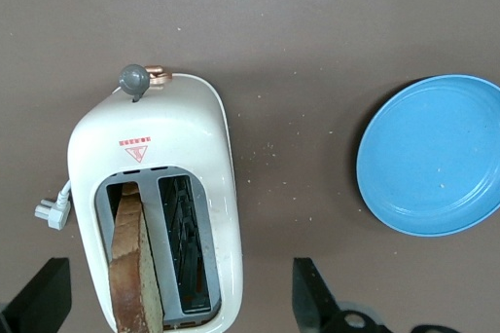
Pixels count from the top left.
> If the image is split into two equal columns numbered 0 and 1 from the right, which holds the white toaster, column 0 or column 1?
column 1
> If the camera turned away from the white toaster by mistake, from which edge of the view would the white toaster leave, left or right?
left
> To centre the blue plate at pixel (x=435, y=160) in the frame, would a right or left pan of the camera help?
right
